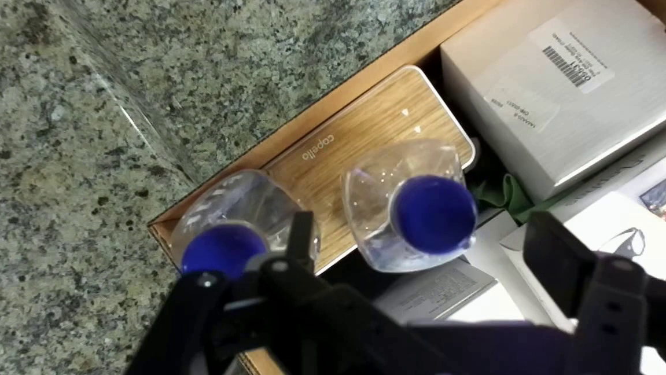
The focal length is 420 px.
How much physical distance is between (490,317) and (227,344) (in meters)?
0.234

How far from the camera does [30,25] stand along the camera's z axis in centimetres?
37.6

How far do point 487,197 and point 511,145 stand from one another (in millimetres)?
55

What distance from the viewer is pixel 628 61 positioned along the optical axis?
0.305 metres

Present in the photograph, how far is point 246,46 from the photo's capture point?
49.6cm

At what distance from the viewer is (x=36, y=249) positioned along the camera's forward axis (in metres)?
0.379

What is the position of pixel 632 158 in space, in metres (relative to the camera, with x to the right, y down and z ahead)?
(0.227, -0.022, 0.316)

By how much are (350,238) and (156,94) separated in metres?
0.306

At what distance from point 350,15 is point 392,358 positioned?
0.484 meters

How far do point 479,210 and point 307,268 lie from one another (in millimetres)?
282

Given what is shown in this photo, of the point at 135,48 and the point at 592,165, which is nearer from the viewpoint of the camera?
the point at 592,165

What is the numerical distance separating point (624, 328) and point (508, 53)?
293mm

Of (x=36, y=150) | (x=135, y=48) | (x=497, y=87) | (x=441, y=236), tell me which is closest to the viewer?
(x=441, y=236)

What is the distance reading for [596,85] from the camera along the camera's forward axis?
1.003ft

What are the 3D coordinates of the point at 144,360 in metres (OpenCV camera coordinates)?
(-0.037, 0.034, 0.084)

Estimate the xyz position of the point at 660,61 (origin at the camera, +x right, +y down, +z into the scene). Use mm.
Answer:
(235, -90, 299)

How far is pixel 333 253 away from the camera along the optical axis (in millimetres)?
335

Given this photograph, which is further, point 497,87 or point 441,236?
point 497,87

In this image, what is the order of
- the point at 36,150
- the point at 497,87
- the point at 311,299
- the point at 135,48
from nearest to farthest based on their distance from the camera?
the point at 311,299 < the point at 497,87 < the point at 36,150 < the point at 135,48

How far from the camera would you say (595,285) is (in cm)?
9.9

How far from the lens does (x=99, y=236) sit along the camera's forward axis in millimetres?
380

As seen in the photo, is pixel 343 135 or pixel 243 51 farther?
pixel 243 51

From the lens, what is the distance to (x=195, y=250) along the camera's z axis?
0.161m
